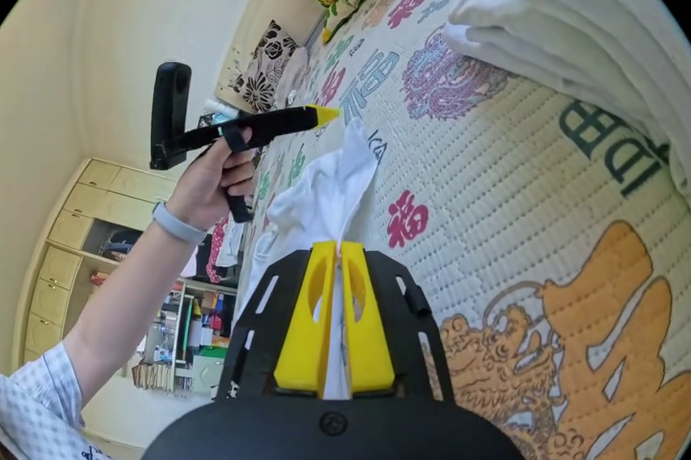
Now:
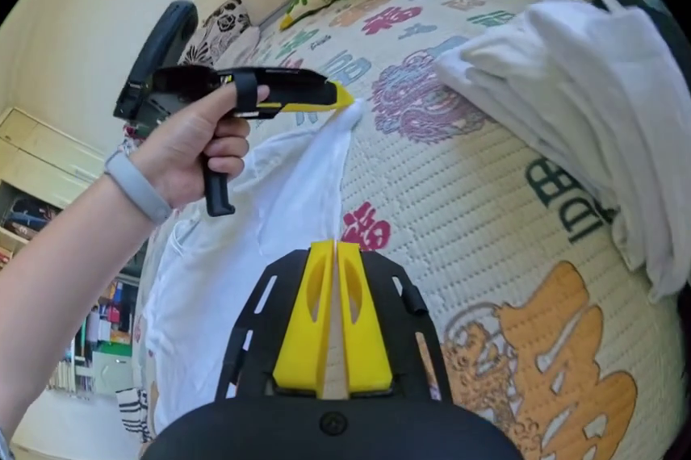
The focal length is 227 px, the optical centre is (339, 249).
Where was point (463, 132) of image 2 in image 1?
[488, 97]
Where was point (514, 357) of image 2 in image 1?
[560, 349]
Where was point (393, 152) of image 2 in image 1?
[425, 136]
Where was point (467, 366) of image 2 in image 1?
[506, 358]
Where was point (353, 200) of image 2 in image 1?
[395, 190]
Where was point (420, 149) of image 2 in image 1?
[448, 126]
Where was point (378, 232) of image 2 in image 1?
[417, 217]
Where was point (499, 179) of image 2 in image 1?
[531, 137]
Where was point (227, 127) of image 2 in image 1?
moved
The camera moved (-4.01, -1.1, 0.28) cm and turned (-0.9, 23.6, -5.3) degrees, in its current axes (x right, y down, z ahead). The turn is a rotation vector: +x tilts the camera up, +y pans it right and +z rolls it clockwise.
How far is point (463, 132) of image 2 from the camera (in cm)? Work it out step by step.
Same point in image 1: (488, 97)
Lens distortion: too large to triangulate
Depth by eye ≈ 15.4 cm
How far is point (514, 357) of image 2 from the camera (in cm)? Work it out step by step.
Same point in image 1: (560, 349)
Lens distortion: too large to triangulate
Depth by eye ≈ 9.9 cm
